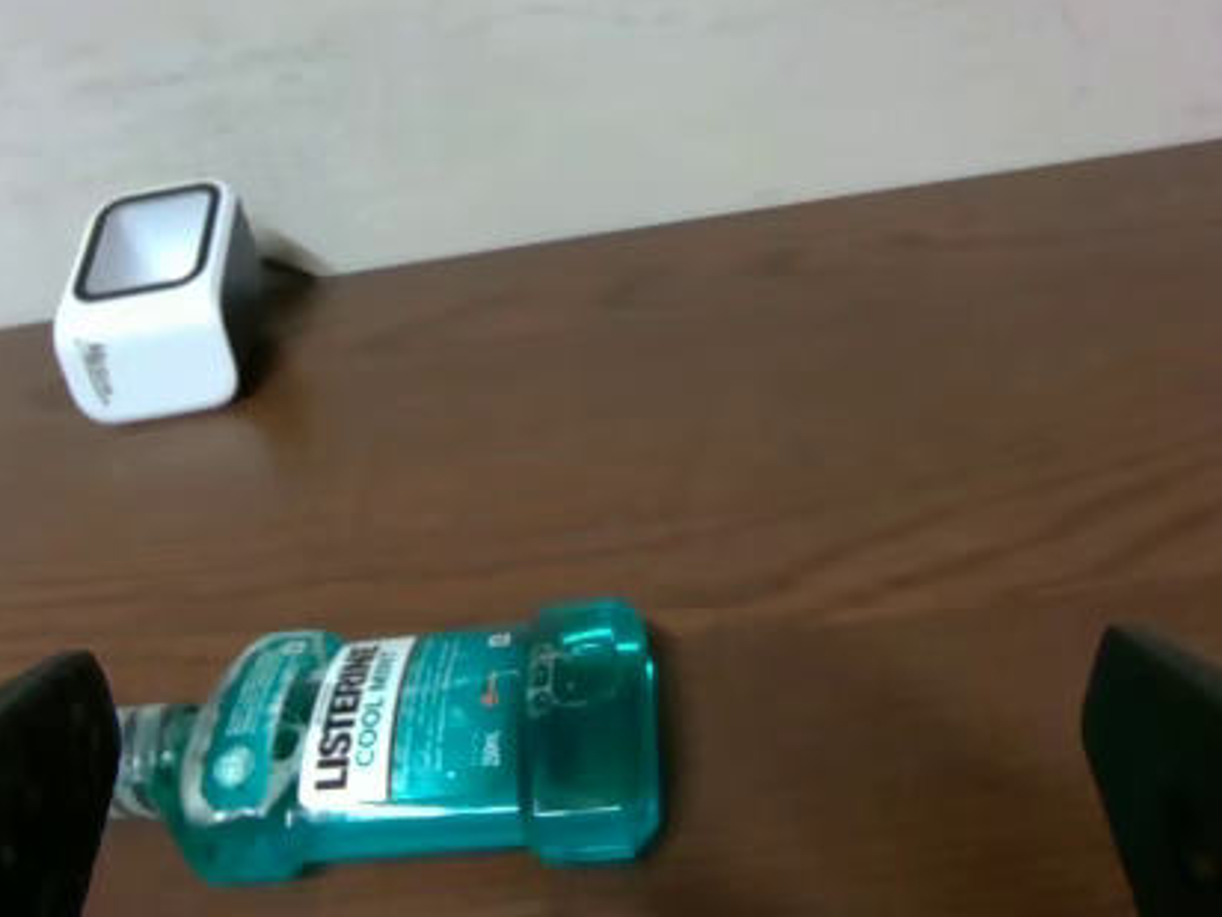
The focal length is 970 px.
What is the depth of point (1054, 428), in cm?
37.6
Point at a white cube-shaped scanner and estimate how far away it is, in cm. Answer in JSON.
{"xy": [161, 304], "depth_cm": 47.0}
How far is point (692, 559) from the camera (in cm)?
34.8
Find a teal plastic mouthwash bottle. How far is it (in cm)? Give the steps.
Location: (458, 740)
Endpoints: (378, 639), (391, 856)
Size in pixels = √((391 - 378)² + (856 - 639)²) = 217 px
Physical size ≈ 5.9 cm
Distance from the camera = focal length · physical size / size in pixels = 970 · 5.9 / 217 = 26.4 cm
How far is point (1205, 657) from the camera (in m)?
0.277
